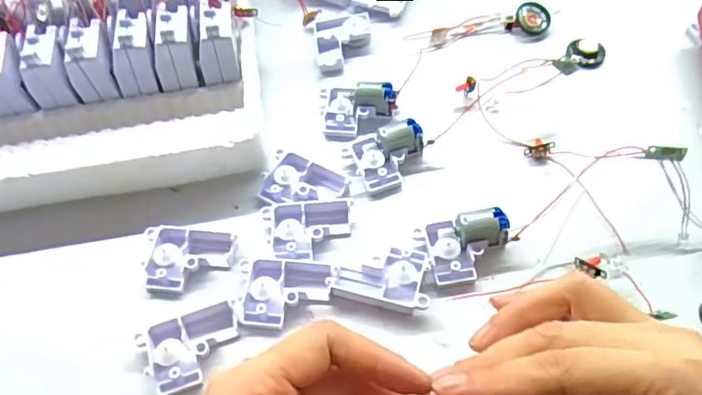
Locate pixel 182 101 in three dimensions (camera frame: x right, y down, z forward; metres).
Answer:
(-0.109, -0.062, 0.358)

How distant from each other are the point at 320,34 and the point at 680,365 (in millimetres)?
315

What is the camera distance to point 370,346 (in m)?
0.214

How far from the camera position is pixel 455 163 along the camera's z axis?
0.355 m

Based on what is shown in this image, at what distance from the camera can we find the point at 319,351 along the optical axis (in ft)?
0.686

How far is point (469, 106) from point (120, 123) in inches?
8.97

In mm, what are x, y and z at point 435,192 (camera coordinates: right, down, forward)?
(52, -3, 344)

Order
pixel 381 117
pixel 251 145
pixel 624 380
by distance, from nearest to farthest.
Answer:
pixel 624 380 → pixel 251 145 → pixel 381 117

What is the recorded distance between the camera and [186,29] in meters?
0.340

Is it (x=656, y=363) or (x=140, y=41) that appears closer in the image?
(x=656, y=363)

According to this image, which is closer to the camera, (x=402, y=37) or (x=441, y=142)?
(x=441, y=142)

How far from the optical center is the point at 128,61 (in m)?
0.338

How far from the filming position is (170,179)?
335mm

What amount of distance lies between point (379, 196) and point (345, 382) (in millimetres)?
139

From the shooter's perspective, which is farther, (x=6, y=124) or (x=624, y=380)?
(x=6, y=124)

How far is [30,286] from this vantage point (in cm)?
31.5

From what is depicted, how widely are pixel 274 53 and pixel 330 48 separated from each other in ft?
0.137

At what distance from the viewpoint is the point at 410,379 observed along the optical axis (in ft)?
0.694

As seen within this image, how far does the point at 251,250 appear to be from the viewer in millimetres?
314

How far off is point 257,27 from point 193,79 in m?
0.084

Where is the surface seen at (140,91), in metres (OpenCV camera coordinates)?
(-0.136, -0.068, 0.357)

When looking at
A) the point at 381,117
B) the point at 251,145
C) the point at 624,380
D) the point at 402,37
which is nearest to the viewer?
the point at 624,380

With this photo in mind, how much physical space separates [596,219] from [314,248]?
16.2 cm
